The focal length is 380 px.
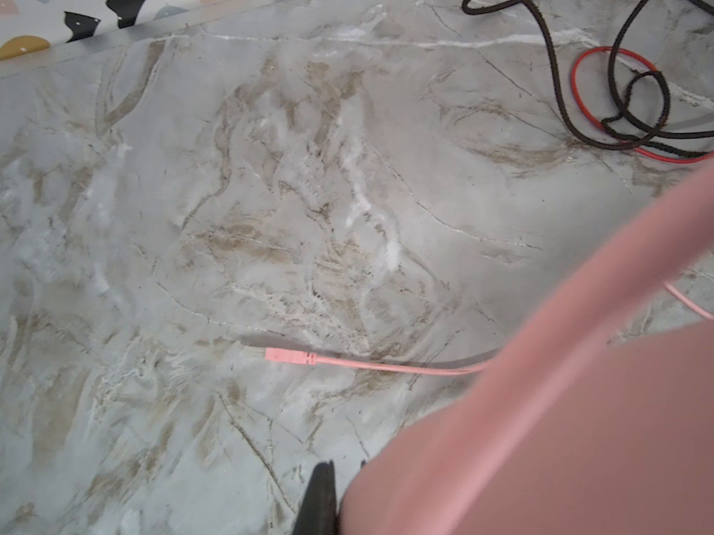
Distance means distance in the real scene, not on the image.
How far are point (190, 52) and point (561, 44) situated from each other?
320 mm

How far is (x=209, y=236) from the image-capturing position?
0.29m

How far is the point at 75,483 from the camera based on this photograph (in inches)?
9.74

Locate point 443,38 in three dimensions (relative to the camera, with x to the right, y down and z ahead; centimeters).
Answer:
(7.5, -18.5, 33.1)

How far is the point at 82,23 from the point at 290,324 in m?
0.32

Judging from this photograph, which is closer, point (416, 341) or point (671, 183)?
point (416, 341)

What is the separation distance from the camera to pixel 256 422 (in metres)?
0.26

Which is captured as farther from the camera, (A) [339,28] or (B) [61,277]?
(A) [339,28]

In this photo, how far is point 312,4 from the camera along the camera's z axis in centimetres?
33.6

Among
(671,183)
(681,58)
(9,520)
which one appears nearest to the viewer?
(9,520)

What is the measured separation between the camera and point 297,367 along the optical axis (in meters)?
0.27

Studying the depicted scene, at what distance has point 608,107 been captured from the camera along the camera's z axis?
318 mm

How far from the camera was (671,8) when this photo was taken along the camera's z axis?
34.2cm

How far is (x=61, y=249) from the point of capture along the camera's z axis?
0.28 m

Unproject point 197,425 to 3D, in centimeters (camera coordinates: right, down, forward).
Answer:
(-11.0, 10.2, 25.7)

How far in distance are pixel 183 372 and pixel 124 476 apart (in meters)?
0.07

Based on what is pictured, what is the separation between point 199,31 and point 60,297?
0.761ft

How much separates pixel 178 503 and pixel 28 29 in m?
0.38

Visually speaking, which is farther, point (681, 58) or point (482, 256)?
point (681, 58)

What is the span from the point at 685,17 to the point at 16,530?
638mm

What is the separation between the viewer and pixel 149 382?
0.861 ft

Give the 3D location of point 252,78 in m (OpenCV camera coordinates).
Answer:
(-0.088, -0.148, 0.318)

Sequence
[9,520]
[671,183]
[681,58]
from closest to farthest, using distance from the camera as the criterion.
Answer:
[9,520]
[671,183]
[681,58]
